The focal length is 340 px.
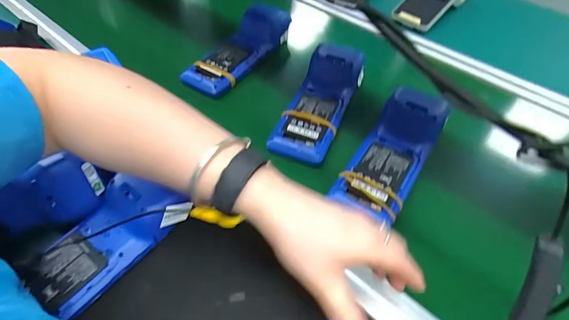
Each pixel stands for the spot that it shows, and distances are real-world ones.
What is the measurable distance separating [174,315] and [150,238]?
8.0 centimetres

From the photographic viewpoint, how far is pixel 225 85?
530 mm

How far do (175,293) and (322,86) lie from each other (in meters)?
0.35

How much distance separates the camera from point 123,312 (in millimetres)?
322

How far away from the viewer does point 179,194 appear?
1.155 feet

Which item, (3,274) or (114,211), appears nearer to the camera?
(3,274)

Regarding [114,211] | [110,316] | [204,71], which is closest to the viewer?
[110,316]

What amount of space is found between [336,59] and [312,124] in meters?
0.12

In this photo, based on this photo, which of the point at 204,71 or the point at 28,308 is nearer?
the point at 28,308

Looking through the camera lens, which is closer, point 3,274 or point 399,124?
point 3,274

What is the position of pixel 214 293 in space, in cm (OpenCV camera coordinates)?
(-7.0, 13.4, 33.9)

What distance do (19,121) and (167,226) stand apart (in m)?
0.17

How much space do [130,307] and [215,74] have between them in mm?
353

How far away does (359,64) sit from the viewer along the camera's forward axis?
55.1 cm

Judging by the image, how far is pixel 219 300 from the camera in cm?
33.6

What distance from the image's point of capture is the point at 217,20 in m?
0.67

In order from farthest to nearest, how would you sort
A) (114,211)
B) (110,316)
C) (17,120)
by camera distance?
(114,211) > (110,316) > (17,120)

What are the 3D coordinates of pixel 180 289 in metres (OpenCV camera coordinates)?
(-0.104, 0.131, 0.340)

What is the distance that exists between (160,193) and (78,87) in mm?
134

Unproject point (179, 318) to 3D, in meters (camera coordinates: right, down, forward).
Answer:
(-0.102, 0.153, 0.327)

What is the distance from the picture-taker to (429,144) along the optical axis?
1.514 ft

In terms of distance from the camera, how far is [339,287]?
0.25 meters

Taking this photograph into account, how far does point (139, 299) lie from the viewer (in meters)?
0.33
